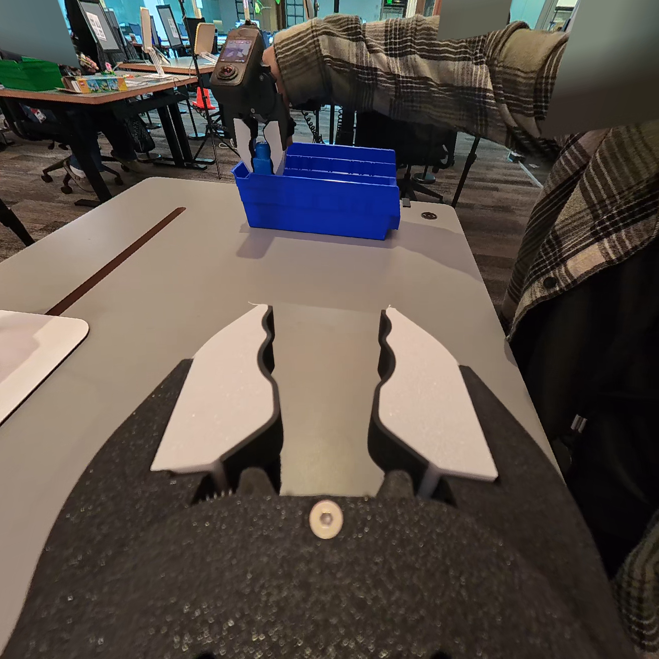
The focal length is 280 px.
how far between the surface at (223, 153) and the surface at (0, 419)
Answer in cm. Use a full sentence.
Taking depth into account, the surface at (223, 153) and the surface at (0, 419) are 382.9 centimeters apart.
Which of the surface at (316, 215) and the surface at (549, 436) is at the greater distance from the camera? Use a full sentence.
Comparing the surface at (549, 436) and the surface at (316, 215), the more distant object is the surface at (316, 215).
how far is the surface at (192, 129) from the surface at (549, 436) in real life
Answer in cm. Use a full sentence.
The surface at (192, 129) lies at a distance from the surface at (549, 436) of about 487.1 centimeters.
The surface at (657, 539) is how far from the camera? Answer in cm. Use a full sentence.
The camera is separated from the surface at (657, 539) by 20.8 centimeters.
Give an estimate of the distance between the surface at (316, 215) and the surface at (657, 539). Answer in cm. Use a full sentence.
The Euclidean distance from the surface at (316, 215) to the surface at (657, 539) measures 54.0 centimeters.
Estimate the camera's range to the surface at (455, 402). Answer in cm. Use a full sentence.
Relative to the camera, the surface at (455, 402) sits at a depth of 7.8 centimeters.
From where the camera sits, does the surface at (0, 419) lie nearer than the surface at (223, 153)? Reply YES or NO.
YES.
